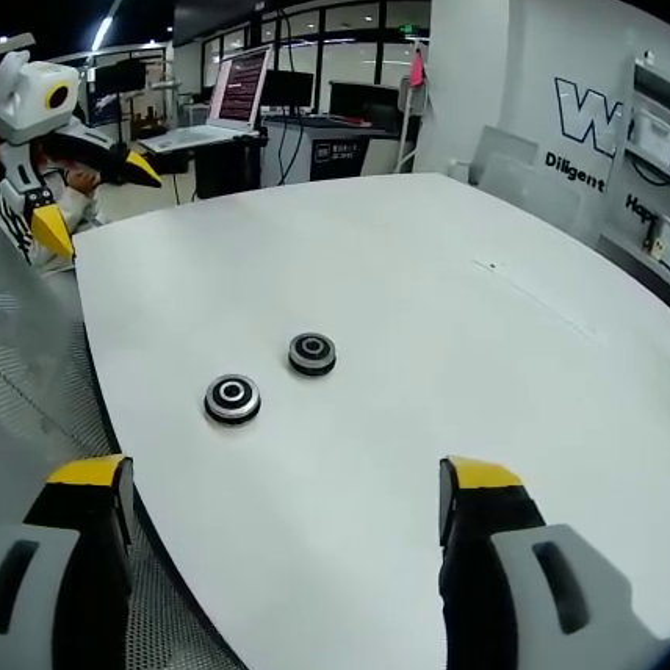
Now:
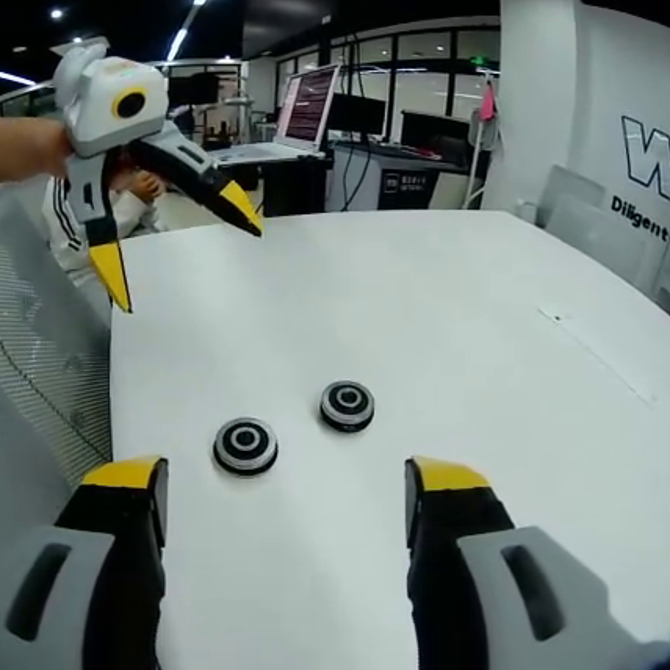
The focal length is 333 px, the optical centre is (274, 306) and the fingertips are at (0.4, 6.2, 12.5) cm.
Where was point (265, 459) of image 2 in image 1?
[251, 407]
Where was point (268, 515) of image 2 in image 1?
[258, 462]
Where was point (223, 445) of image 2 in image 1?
[213, 399]
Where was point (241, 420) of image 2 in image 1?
[226, 376]
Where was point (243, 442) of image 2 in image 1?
[230, 394]
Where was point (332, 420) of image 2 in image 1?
[300, 366]
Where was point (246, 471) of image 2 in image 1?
[236, 419]
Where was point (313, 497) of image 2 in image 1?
[297, 434]
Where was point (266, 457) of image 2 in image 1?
[252, 406]
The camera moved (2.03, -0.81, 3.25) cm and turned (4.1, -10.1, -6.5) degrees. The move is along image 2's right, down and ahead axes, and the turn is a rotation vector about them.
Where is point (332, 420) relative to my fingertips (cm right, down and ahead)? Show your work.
Same point in image 1: (300, 366)
Lens distortion: too large to triangulate
Estimated depth ≈ 23.3 cm
Right of the camera ≈ 4.3 cm
Down from the camera ≈ 8.4 cm
Offset = (right, down, depth) - fingertips = (4.3, 8.4, 23.3) - (0.4, 6.2, 12.5) = (3.9, 2.2, 10.8) cm
Between the fingers? no
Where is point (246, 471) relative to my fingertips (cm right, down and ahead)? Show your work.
Same point in image 1: (236, 419)
Lens distortion: large, but it has little effect on this depth
Corrected for the turn = (236, 419) rotated by (-4.1, 10.1, 6.5) degrees = (280, 443)
Parallax in x = 280 - 246 = 34 px
Pixels from centre = 280 - 274 = 6 px
Depth = (focal length * move right - pixels from centre * move ahead) / parallax = (333 * 2.03 - 6 * 3.25) / 34 = (675.99 - 19.5) / 34 = 656.49 / 34 = 19.3 cm
Right of the camera ≈ -1.8 cm
Down from the camera ≈ 10.5 cm
Offset = (right, down, depth) - fingertips = (-1.8, 10.5, 19.3) - (0.4, 6.2, 12.5) = (-2.2, 4.3, 6.8) cm
Between the fingers? no
